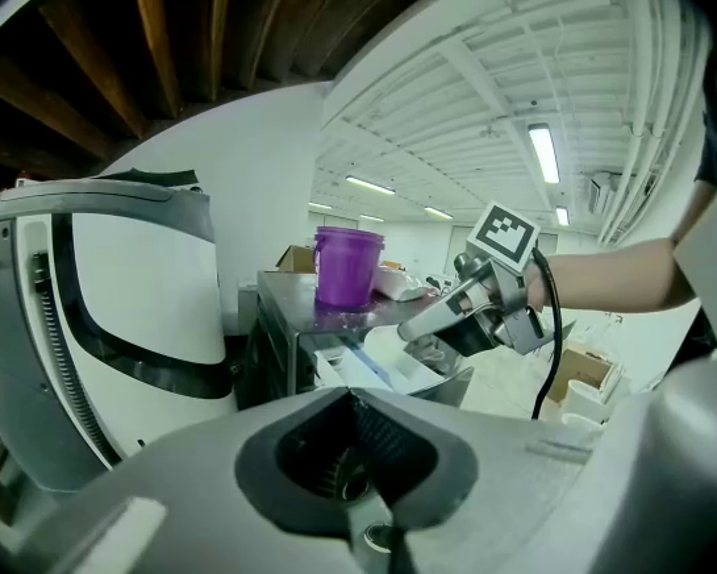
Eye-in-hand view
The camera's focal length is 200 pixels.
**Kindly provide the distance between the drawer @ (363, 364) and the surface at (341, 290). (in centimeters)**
17

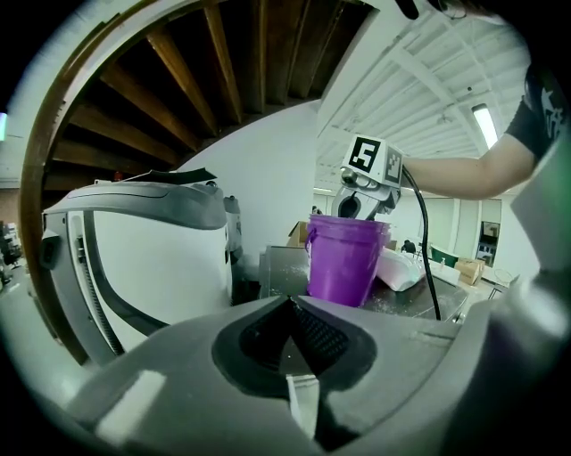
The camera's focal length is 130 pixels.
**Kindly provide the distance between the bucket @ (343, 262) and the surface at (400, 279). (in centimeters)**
20

